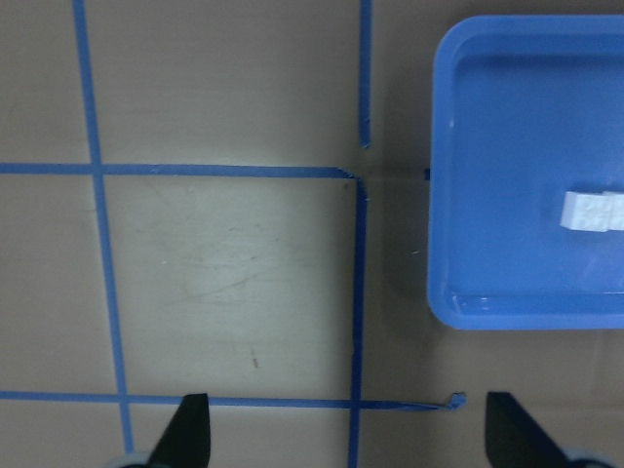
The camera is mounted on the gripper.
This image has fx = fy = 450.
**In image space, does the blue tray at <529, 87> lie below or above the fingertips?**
above

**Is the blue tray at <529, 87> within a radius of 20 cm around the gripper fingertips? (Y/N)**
N

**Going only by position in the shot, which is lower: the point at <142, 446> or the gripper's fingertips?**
the point at <142, 446>

